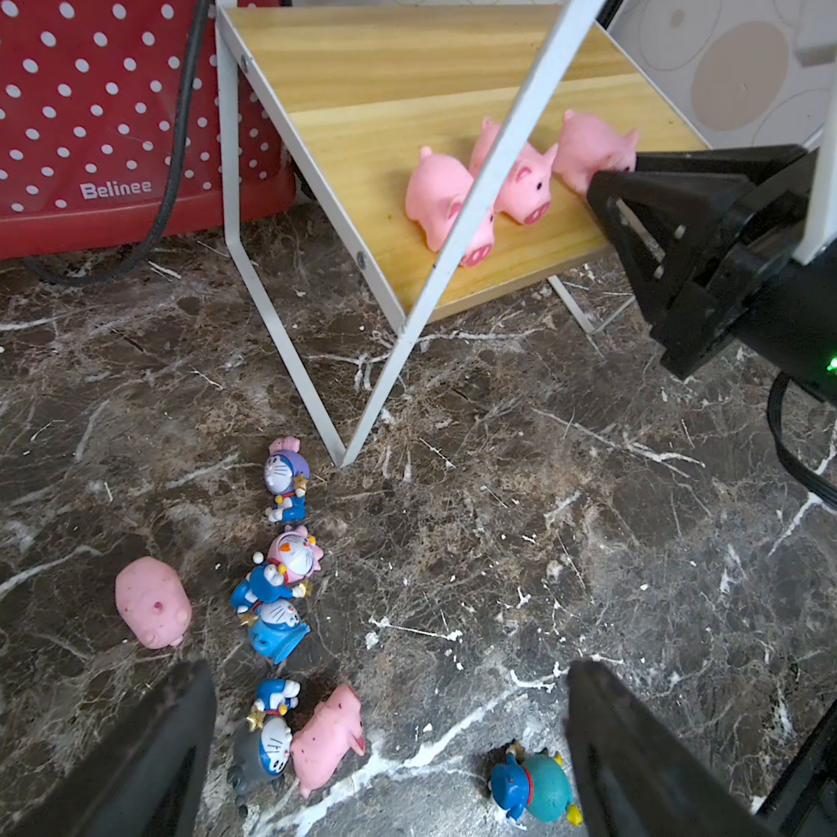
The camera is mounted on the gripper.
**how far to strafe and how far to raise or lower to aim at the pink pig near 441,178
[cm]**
right: 2.3 centimetres and up: 8.3 centimetres

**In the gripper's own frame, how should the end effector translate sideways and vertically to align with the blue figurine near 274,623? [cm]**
left: 6.3 centimetres and down: 12.3 centimetres

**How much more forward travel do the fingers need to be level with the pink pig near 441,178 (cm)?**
~16.2 centimetres

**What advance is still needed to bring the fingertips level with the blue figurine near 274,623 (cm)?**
~12.1 centimetres

